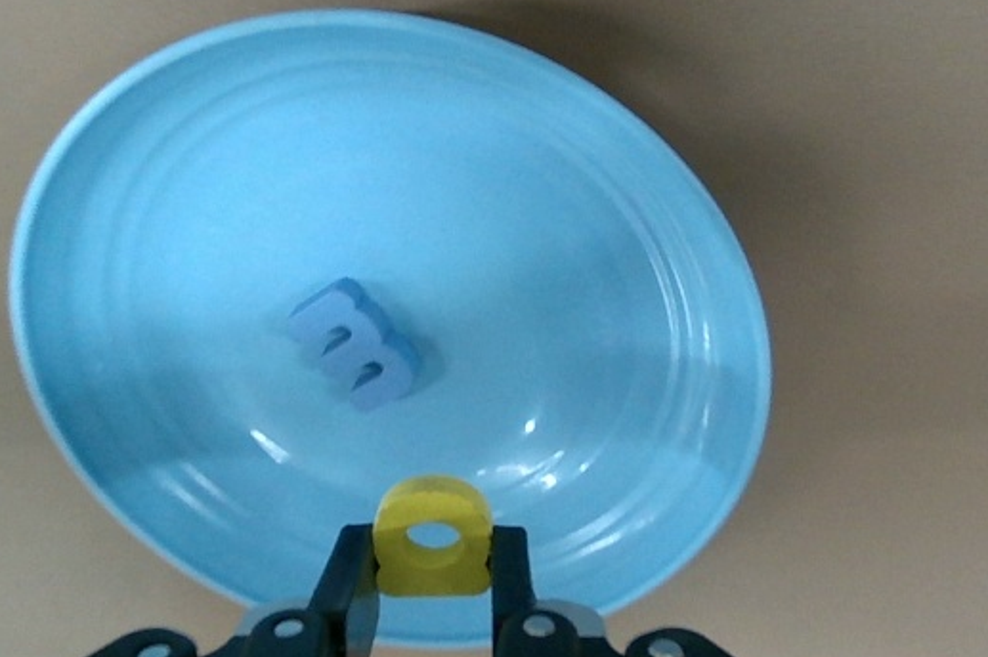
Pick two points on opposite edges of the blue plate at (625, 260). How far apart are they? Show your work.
Actual size ≈ 18.8 cm
Edge pixels: (9, 306), (764, 315)
Apparent size = √((764 - 9)² + (315 - 306)²) = 755 px
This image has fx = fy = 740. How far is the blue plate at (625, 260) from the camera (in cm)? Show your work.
Distance from the camera = focal length · actual size / apparent size = 740 · 18.8 / 755 = 18.4 cm
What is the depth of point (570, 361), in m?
0.205
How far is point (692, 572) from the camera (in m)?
0.249
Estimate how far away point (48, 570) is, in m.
0.277
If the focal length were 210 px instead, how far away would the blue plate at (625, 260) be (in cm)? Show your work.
Distance from the camera = focal length · actual size / apparent size = 210 · 18.8 / 755 = 5.2 cm
